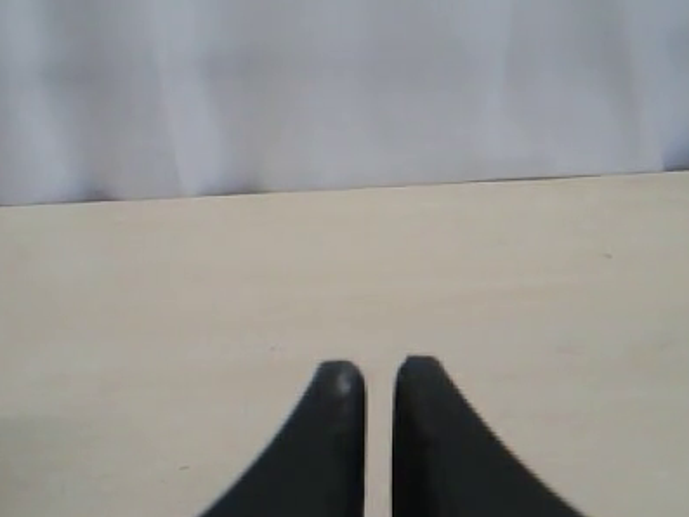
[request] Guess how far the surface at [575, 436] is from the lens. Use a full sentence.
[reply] Relative to the camera, the surface at [575, 436] sits at a depth of 45.1 cm.
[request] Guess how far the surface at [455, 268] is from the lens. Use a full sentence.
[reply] Relative to the camera, the surface at [455, 268] sits at a depth of 61.3 cm.
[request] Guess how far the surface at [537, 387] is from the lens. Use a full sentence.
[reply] Relative to the camera, the surface at [537, 387] sits at a depth of 48.7 cm.
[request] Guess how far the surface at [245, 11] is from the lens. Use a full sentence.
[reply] Relative to the camera, the surface at [245, 11] sits at a depth of 66.0 cm.
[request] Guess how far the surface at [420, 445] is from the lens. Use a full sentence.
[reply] Relative to the camera, the surface at [420, 445] sits at a depth of 9.1 cm.
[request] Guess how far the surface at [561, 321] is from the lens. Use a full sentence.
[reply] Relative to the camera, the surface at [561, 321] sits at a depth of 54.5 cm.
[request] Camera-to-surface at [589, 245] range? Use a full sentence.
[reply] In camera coordinates, the surface at [589, 245] has a depth of 63.3 cm.
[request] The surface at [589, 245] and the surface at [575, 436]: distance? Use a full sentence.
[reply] distance from the surface at [589, 245] to the surface at [575, 436] is roughly 21.7 cm
